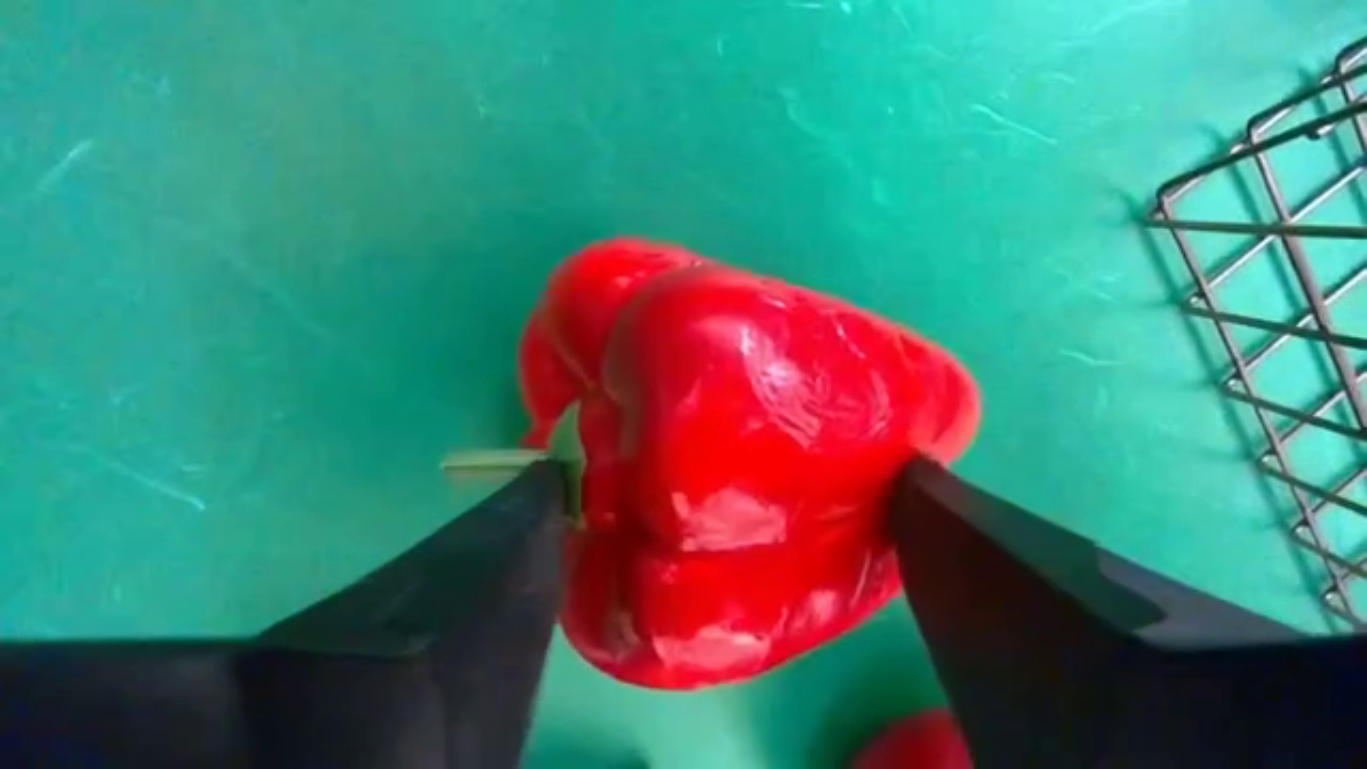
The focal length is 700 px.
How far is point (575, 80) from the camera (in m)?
0.138
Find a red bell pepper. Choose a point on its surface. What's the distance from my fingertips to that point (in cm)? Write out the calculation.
Where the fingertips would meet: pixel (748, 503), depth ≈ 10.9 cm
Red bell pepper: pixel (761, 396), depth ≈ 9.1 cm
Ahead = object depth - fingertip depth = 9.1 - 10.9 = -1.8 cm
Right of the fingertips ≈ 0.0 cm
Down from the fingertips ≈ -1.7 cm
Straight-line distance = √(ahead² + right² + down²) = √((-1.8)² + 0.0² + (-1.7)²) = 2.5 cm
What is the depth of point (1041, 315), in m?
0.169
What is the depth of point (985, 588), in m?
0.079
